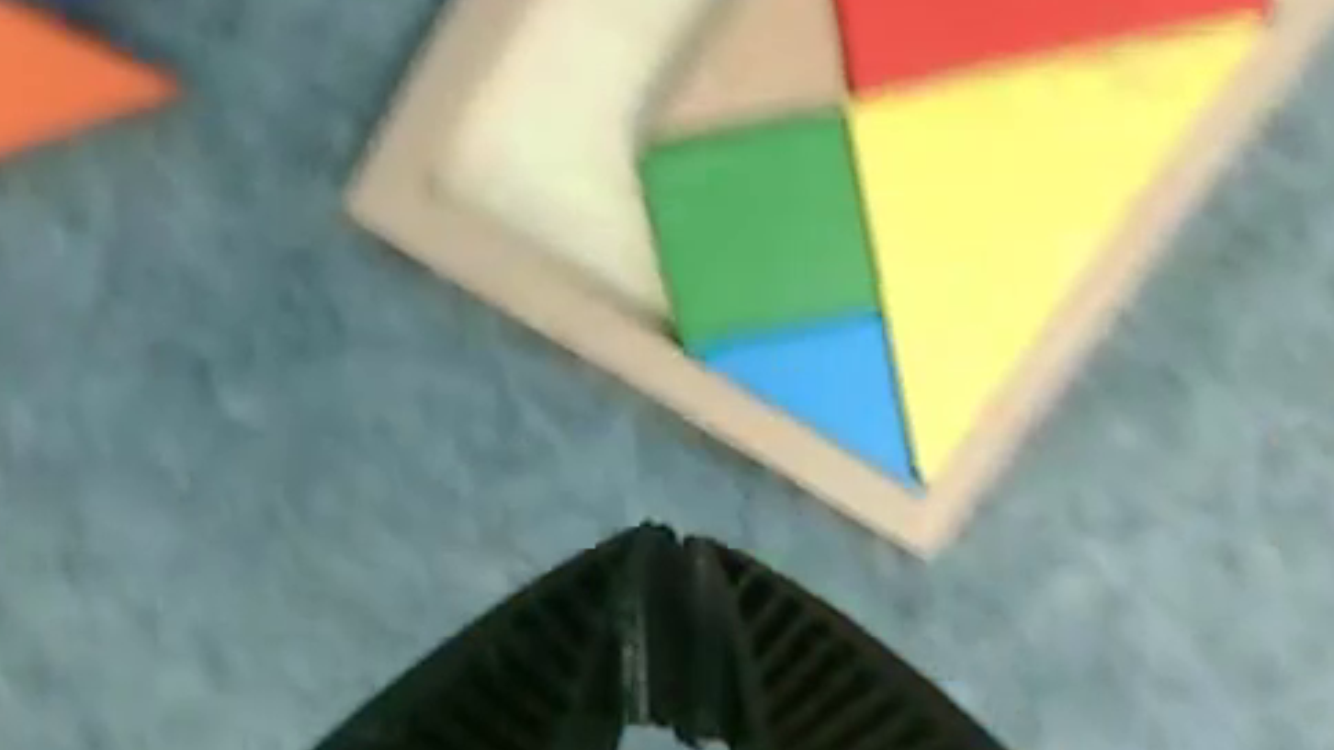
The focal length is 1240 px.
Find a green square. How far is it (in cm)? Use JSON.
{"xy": [756, 230], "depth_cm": 20.9}
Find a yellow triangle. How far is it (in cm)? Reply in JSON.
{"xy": [1059, 205], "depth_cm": 20.8}
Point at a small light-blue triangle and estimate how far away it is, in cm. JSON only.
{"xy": [825, 381], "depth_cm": 21.7}
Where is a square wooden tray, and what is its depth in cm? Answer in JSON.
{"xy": [588, 26], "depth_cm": 20.7}
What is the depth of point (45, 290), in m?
0.22
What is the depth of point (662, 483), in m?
0.23
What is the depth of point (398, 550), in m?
0.23
